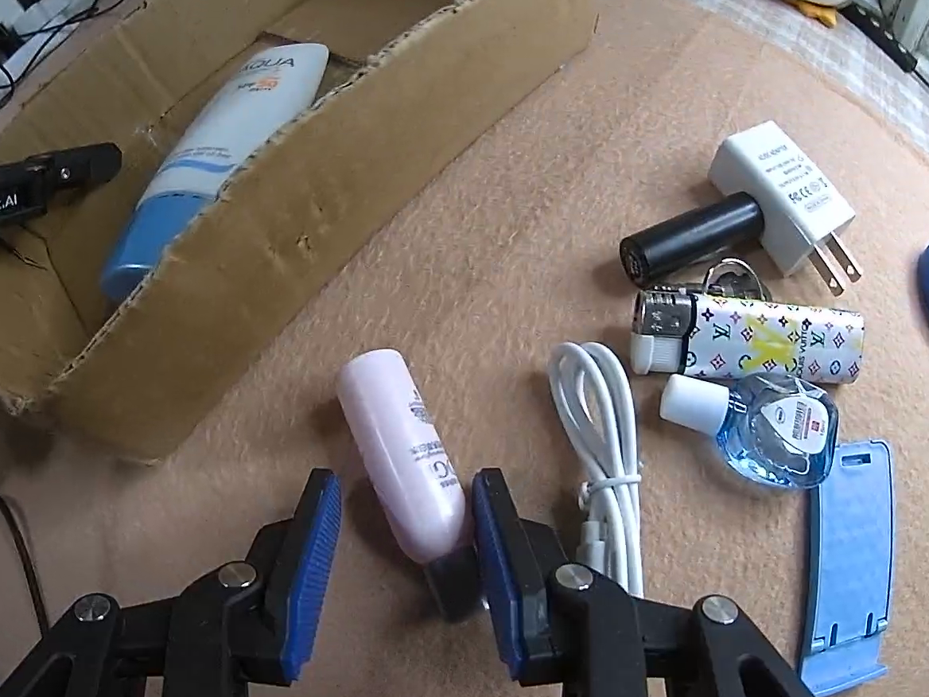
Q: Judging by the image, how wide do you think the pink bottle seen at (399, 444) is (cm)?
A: 1.9 cm
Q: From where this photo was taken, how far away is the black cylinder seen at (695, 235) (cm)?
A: 12.4 cm
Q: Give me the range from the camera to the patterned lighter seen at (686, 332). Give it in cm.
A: 11.6 cm
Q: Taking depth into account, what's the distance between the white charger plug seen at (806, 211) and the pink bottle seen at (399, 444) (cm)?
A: 14.1 cm
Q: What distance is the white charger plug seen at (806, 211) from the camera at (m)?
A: 0.109 m
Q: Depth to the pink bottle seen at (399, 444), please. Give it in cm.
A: 11.5 cm
